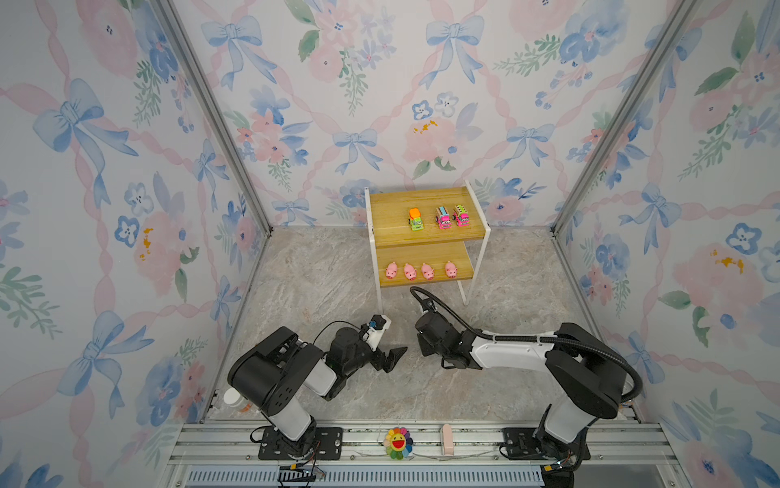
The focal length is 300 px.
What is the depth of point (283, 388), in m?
0.461
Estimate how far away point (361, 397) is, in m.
0.832
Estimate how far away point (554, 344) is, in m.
0.502
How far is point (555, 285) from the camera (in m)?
1.056
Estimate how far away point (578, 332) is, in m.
0.499
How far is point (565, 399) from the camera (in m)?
0.545
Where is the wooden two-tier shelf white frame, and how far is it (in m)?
(429, 235), 0.753 m
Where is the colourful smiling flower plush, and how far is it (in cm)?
(398, 441), 75.2 cm
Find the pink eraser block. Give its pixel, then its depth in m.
(448, 446), 0.727 m
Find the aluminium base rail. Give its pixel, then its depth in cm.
(477, 461), 73.7 cm
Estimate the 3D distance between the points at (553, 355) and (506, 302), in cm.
55.7
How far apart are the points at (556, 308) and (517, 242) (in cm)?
29.7
